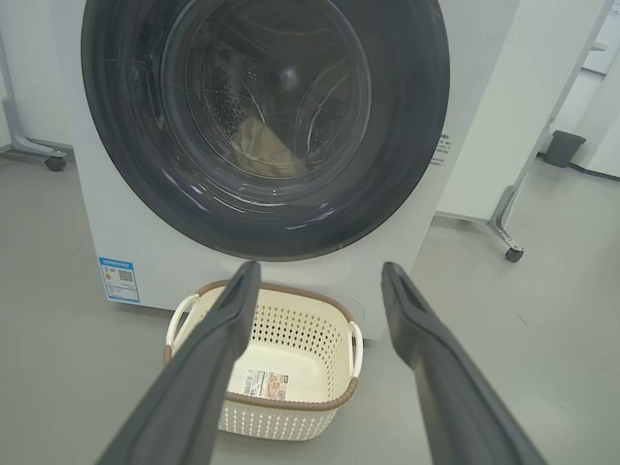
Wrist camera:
**Please identify which of the spot at pixel [29, 191] and the spot at pixel [537, 194] is nearest the camera.**
The spot at pixel [29, 191]

**Tell me the distance between the camera and the spot at pixel [11, 150]. No need to be exact.**
1207 mm

**The spot at pixel [11, 30] — depth? No need to be exact.**
971 mm

**Check which of the spot at pixel [23, 125] and the spot at pixel [617, 72] is farther from the camera.**
The spot at pixel [617, 72]

**How far does the camera sit from the spot at pixel [0, 447]? No need to be exact.**
438 mm

